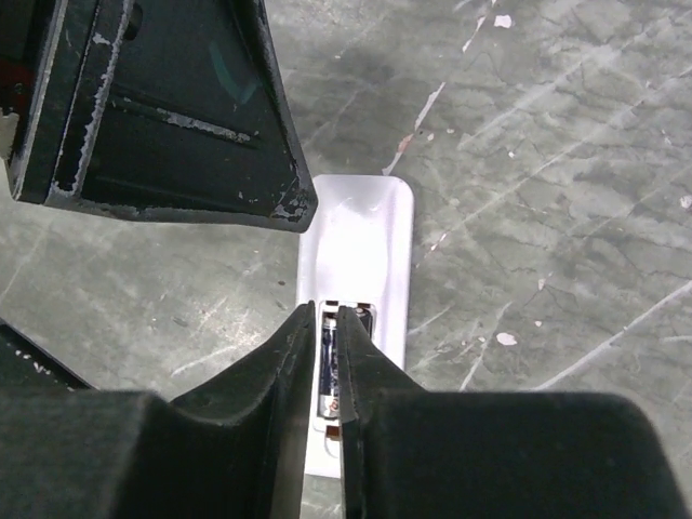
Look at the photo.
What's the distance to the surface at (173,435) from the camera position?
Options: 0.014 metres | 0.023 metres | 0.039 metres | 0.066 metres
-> 0.039 metres
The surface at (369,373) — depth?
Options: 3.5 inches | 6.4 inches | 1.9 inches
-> 3.5 inches
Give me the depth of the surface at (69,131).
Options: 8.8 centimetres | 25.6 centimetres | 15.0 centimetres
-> 8.8 centimetres
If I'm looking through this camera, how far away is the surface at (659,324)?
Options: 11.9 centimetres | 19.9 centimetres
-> 19.9 centimetres
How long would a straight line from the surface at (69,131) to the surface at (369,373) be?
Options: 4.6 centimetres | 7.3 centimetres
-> 7.3 centimetres
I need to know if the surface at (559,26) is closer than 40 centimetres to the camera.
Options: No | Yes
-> Yes
